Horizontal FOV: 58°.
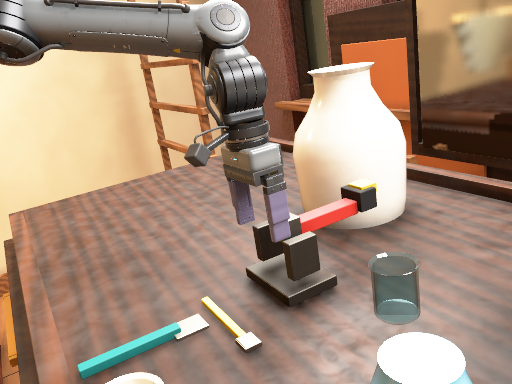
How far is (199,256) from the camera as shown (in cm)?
89.8

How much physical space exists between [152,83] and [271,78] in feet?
2.21

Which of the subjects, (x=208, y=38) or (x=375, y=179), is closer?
(x=208, y=38)

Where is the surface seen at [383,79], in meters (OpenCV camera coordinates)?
(0.508, -0.448, 1.852)

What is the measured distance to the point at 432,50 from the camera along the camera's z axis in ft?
4.35

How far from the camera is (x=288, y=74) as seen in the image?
2.48 meters

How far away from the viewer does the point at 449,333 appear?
573mm

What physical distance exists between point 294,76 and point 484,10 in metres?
1.40

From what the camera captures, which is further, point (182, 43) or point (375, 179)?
point (375, 179)

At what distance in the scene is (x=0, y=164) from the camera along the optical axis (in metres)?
2.57

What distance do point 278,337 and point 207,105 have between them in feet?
1.07

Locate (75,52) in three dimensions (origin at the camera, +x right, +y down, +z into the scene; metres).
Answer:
(-1.028, -0.794, 2.648)

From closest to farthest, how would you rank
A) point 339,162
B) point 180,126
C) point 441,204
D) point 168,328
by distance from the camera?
point 168,328 → point 339,162 → point 441,204 → point 180,126

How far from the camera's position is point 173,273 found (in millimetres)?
846

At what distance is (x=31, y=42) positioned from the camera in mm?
601

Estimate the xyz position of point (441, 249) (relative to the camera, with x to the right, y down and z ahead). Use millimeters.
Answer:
(310, 96, 777)

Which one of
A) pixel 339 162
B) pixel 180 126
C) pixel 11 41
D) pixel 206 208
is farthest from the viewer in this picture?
pixel 180 126

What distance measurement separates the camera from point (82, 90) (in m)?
2.71

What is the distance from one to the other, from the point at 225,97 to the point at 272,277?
0.950 feet

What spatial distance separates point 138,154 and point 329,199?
2241 millimetres

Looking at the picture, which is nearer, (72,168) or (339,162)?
(339,162)

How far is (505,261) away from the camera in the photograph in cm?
71.1

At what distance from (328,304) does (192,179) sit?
0.85 m
